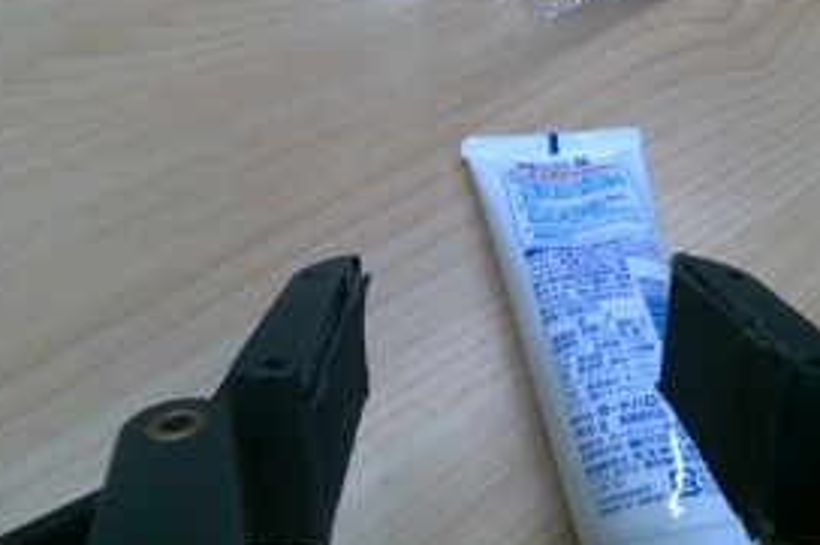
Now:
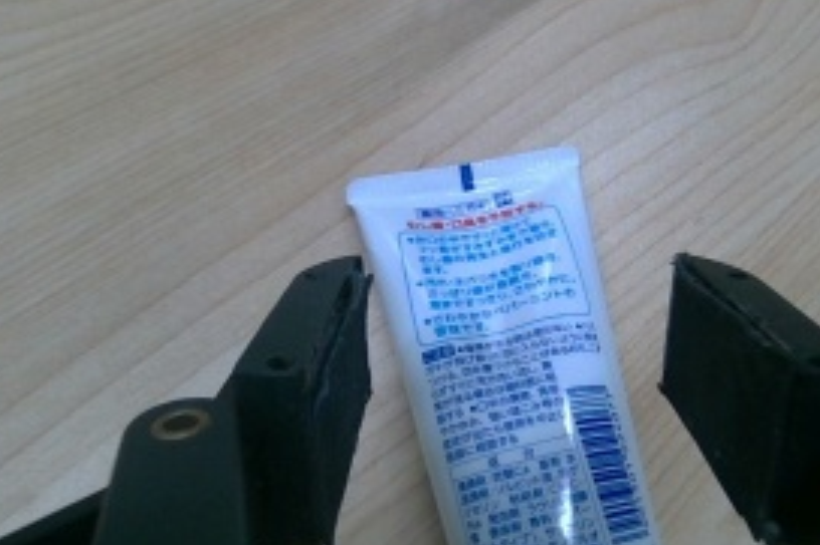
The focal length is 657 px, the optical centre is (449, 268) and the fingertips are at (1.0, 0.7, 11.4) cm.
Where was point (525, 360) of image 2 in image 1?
[604, 258]
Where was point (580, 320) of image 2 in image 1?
[645, 238]
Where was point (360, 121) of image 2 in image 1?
[469, 103]
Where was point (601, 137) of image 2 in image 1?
[656, 128]
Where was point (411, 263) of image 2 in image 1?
[513, 194]
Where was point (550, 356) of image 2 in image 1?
[623, 256]
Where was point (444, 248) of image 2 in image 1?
[537, 188]
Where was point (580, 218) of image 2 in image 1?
[643, 175]
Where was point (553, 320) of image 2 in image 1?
[624, 235]
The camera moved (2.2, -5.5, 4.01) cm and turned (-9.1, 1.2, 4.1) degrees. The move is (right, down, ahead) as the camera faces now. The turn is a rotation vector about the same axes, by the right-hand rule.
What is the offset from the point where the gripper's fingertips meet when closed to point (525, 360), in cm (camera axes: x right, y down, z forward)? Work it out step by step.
Same point in image 1: (604, 258)
Lens distortion: small
Corrected for the turn = (604, 258) rotated by (9.1, -1.2, -4.1) degrees = (587, 142)
Parallax in y = 142 − 360 = -218 px
Pixels from centre = 142 − 268 = -126 px
Depth = (focal length × move down − pixels from centre × move ahead) ÷ parallax = (657 × (-5.5) − (-126) × 4.01) ÷ (-218) = (-3613.5 − (-505.26)) ÷ (-218) = -3108.24 ÷ (-218) = 14.3 cm
Right of the camera = (x − centre x) × depth ÷ focal length = (525 − 449) × 14.3 ÷ 657 = 1.7 cm
Down from the camera = (y − centre y) × depth ÷ focal length = (360 − 268) × 14.3 ÷ 657 = 2.0 cm
Offset = (right, down, depth) − fingertips = (1.7, 2.0, 14.3) − (1.0, 0.7, 11.4) = (0.7, 1.3, 2.9) cm
Between the fingers? no
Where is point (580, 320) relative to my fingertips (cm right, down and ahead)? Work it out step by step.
Same point in image 1: (645, 238)
Lens distortion: small
Corrected for the turn = (645, 238) rotated by (9.1, -1.2, -4.1) degrees = (628, 119)
Parallax in y = 119 − 320 = -201 px
Pixels from centre = 119 − 268 = -149 px
Depth = (focal length × move down − pixels from centre × move ahead) ÷ parallax = (657 × (-5.5) − (-149) × 4.01) ÷ (-201) = (-3613.5 − (-597.49)) ÷ (-201) = -3016.01 ÷ (-201) = 15.0 cm
Right of the camera = (x − centre x) × depth ÷ focal length = (580 − 449) × 15.0 ÷ 657 = 3.0 cm
Down from the camera = (y − centre y) × depth ÷ focal length = (320 − 268) × 15.0 ÷ 657 = 1.2 cm
Offset = (right, down, depth) − fingertips = (3.0, 1.2, 15.0) − (1.0, 0.7, 11.4) = (2.0, 0.5, 3.6) cm
Between the fingers? no
